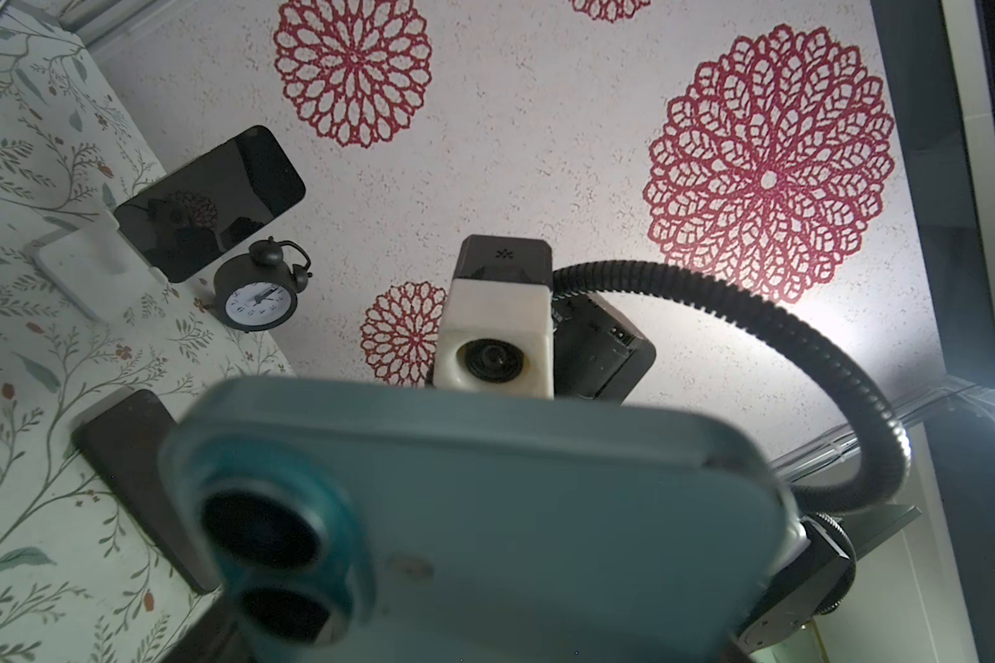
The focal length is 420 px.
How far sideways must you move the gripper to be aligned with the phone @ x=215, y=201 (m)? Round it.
left 0.21 m
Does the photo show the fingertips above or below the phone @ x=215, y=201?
below
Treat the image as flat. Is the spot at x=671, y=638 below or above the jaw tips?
below
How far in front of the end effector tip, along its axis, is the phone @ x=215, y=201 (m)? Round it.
~0.33 m
